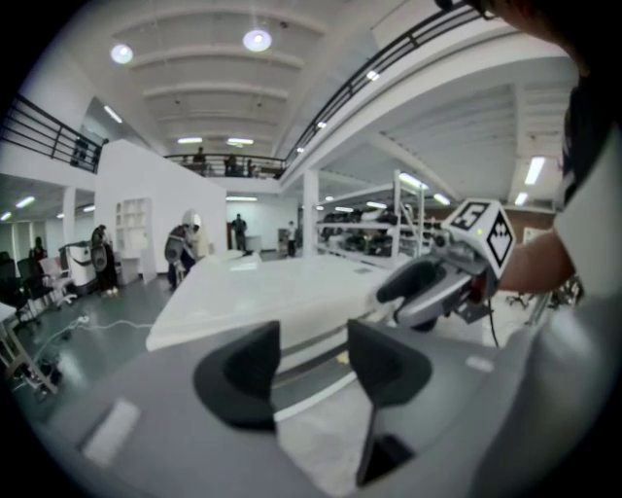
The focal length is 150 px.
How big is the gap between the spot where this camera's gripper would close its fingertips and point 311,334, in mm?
80

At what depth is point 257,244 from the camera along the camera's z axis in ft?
17.44

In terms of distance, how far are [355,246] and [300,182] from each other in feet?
8.81

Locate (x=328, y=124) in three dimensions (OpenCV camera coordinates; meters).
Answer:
(0.264, -2.017, 1.932)

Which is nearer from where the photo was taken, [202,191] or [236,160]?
[202,191]

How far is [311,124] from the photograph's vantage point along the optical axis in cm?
288.7

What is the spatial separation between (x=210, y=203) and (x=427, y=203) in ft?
23.09

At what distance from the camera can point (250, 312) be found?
156 mm

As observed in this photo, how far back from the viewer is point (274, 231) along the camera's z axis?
18.123 feet

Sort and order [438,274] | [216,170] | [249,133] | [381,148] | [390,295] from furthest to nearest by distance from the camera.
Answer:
[249,133] → [216,170] → [381,148] → [390,295] → [438,274]

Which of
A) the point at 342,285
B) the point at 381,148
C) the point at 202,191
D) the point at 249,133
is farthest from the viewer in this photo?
the point at 249,133

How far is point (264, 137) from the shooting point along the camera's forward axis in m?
4.87

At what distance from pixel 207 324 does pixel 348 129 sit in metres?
2.42

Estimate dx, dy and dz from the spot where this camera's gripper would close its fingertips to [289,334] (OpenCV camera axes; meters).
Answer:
(-0.034, 0.045, 0.046)

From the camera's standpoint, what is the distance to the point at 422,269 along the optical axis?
186 millimetres

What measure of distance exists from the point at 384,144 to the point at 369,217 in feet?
4.38

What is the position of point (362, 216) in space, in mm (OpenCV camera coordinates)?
(691, -449, 1882)

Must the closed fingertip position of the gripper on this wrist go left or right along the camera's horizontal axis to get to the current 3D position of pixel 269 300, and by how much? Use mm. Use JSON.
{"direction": "left", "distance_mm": 63}

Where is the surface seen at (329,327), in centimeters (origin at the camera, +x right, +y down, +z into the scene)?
(2.5, 10.6, 18.5)

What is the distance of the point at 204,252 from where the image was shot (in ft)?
9.01

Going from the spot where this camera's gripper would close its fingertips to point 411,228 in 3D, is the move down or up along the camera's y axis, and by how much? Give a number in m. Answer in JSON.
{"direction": "up", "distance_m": 0.298}

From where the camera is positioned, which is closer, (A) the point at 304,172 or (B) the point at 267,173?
(A) the point at 304,172

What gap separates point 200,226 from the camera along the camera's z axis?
2791mm

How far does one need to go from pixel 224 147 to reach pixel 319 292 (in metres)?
7.01

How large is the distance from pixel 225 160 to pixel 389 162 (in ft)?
16.12

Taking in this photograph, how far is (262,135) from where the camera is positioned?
480.1 centimetres

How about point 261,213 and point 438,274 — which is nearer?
point 438,274
